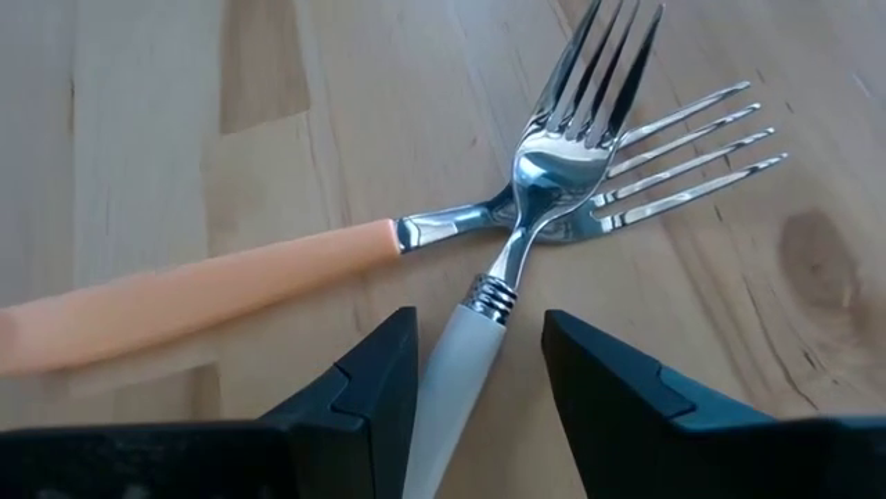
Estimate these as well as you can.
Prompt: If this photo were flipped vertically, which side of the white fork seen at (471, 363) would the orange fork seen at (208, 294) appear on, right or left?
[1] left
[2] right
Response: 1

Prompt: If I poke the orange fork seen at (208, 294) on its left side, will it slide toward the centre of the photo?
[1] yes
[2] no
Response: 1

